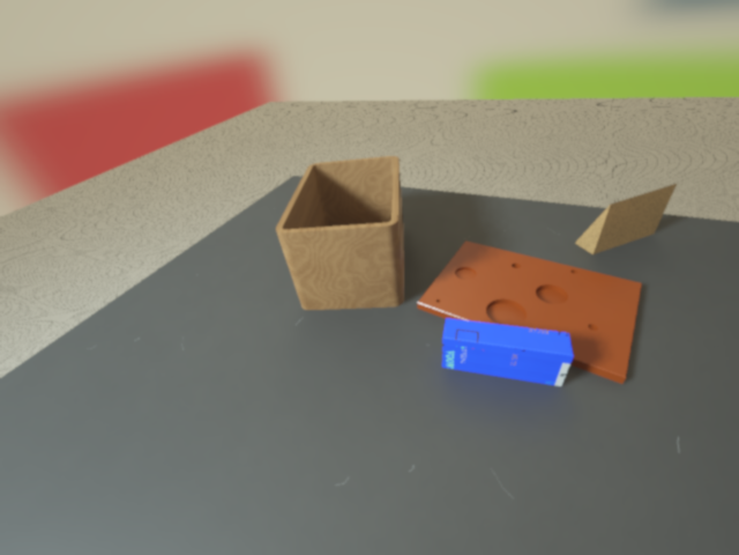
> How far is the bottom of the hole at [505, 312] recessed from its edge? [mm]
6 mm
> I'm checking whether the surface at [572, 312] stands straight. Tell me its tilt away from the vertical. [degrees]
90 degrees
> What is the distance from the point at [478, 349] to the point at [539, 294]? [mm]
130 mm
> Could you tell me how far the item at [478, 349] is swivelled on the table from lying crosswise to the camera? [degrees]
16 degrees
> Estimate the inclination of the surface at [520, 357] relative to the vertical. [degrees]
0 degrees
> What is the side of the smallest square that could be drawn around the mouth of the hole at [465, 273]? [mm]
24 mm
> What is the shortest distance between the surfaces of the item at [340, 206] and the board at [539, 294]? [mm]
19 mm
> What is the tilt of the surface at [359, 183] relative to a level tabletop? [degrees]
90 degrees
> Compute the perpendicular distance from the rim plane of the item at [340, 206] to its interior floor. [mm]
98 mm
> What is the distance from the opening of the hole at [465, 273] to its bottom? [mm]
4 mm
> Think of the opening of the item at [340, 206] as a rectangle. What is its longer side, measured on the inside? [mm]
163 mm
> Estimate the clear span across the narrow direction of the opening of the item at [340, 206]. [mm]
108 mm
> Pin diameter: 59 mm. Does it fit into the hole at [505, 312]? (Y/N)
N
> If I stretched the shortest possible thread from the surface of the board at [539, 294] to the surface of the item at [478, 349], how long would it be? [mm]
4 mm
